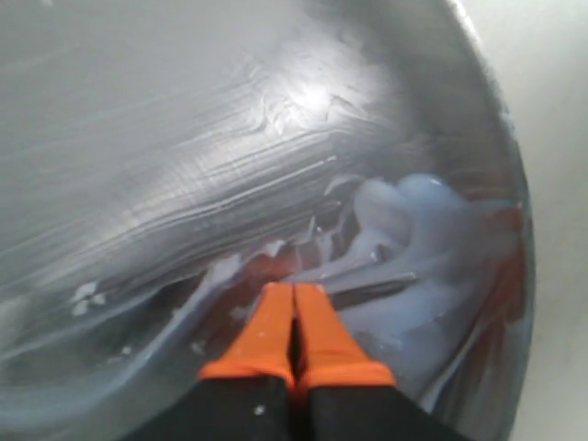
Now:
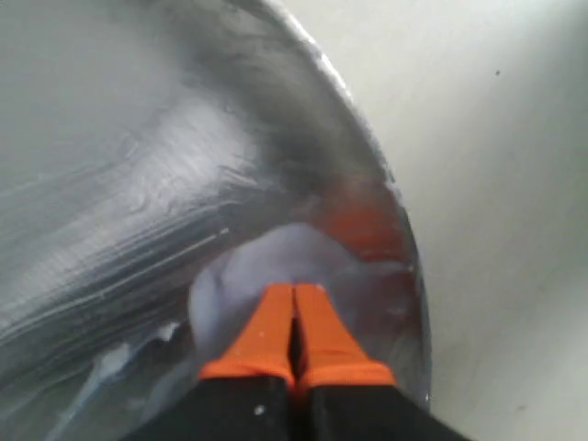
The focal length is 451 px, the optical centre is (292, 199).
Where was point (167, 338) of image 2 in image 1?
[273, 254]
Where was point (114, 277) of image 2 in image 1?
[230, 191]
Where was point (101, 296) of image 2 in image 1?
[218, 207]
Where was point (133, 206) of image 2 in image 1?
[251, 126]
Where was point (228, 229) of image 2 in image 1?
[335, 156]
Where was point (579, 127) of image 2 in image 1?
out of view
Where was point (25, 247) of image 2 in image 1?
[157, 155]
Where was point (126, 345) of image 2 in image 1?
[236, 256]
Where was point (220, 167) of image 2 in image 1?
[331, 96]
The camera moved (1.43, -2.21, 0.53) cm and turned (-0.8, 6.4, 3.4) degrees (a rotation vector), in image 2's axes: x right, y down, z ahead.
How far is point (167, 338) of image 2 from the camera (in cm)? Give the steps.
In image 1: (273, 254)
Lens distortion: small
With the camera's turn undone = (273, 254) rotated by (0.8, -6.4, -3.4) degrees = (225, 251)
Parallax in y = 251 - 338 = -87 px
Pixels from centre = 251 - 199 = 52 px
Depth = (focal length × move down - pixels from centre × move ahead) / parallax = (451 × (-2.21) - 52 × 0.53) / (-87) = (-996.71 - 27.56) / (-87) = -1024.27 / (-87) = 11.8 cm
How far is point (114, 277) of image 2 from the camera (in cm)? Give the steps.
In image 1: (230, 191)
Lens distortion: small
With the camera's turn undone = (230, 191) rotated by (0.8, -6.4, -3.4) degrees = (177, 190)
Parallax in y = 190 - 277 = -87 px
Pixels from centre = 190 - 199 = -9 px
Depth = (focal length × move down - pixels from centre × move ahead) / parallax = (451 × (-2.21) - (-9) × 0.53) / (-87) = (-996.71 - (-4.77)) / (-87) = -991.94 / (-87) = 11.4 cm
